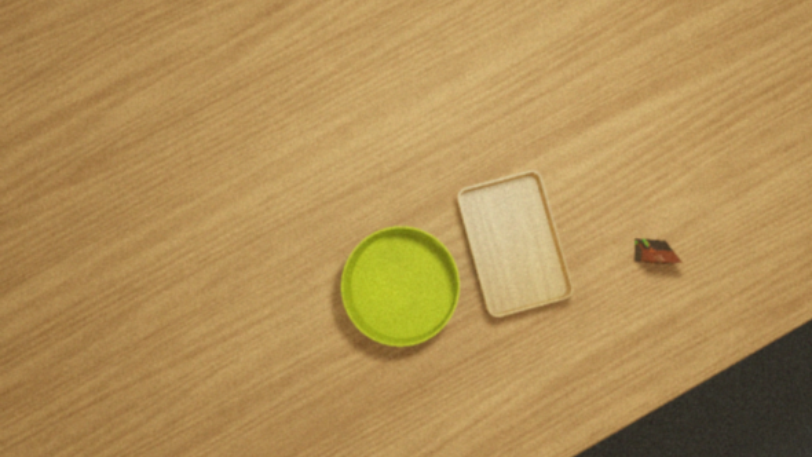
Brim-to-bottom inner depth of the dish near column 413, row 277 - 60 mm
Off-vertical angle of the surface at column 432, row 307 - 90 deg
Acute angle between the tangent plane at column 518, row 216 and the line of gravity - 90 deg
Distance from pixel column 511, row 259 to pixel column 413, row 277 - 130 mm
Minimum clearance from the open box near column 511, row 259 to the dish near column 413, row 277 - 25 mm
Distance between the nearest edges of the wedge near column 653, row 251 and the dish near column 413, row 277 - 232 mm
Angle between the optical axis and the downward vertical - 5 deg
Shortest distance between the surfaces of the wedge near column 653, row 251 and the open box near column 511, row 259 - 93 mm
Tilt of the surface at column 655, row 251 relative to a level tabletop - 68 deg
